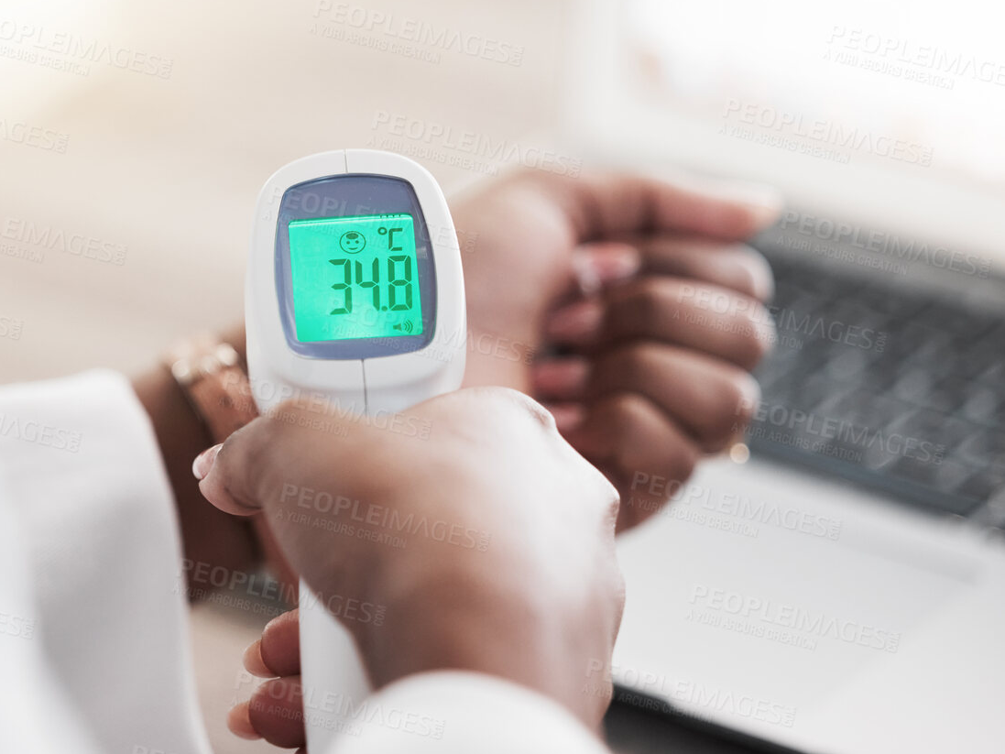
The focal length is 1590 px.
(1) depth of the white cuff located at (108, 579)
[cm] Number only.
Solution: 39.3
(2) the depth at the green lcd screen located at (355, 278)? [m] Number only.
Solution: 0.335
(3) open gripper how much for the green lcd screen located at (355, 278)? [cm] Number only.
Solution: 2.7
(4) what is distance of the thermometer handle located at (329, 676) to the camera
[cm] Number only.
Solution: 31.6
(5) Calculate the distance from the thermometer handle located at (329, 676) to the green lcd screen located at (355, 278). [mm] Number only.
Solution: 83
